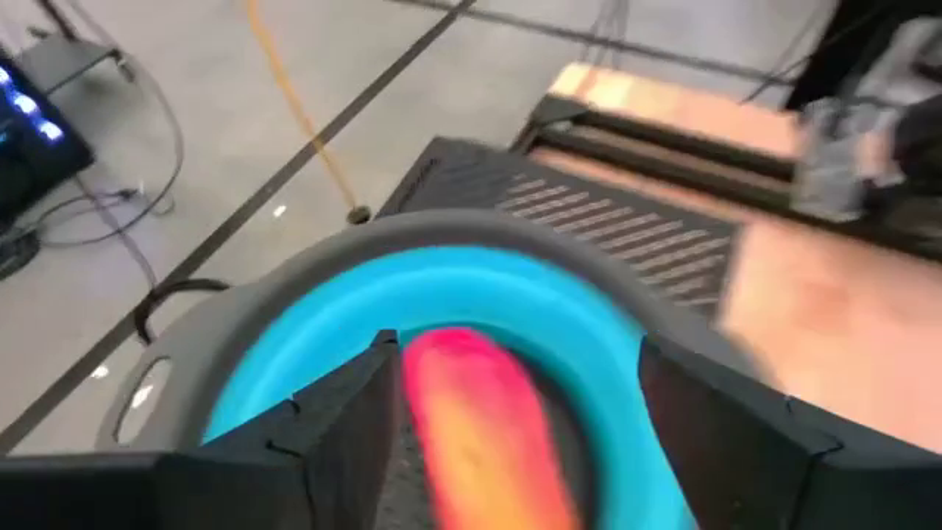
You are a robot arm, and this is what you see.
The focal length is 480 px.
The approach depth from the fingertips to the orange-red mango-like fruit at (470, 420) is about 6.1 cm.
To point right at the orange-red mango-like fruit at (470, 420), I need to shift 1.2 cm to the left and 6.5 cm down.
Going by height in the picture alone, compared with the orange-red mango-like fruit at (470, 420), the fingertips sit higher.
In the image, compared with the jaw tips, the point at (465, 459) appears lower.
